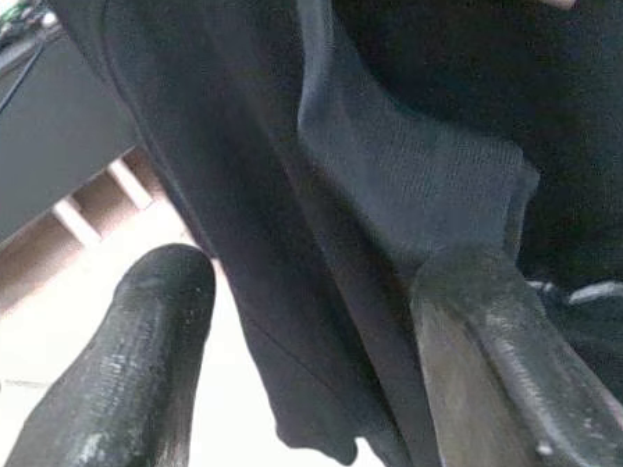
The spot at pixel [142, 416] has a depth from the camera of 59 millimeters.
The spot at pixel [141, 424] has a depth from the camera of 59 millimeters.
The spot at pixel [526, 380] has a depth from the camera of 64 millimeters.
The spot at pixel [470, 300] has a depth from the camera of 78 millimeters.
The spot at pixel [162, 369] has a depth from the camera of 64 millimeters.
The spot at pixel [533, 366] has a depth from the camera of 65 millimeters.
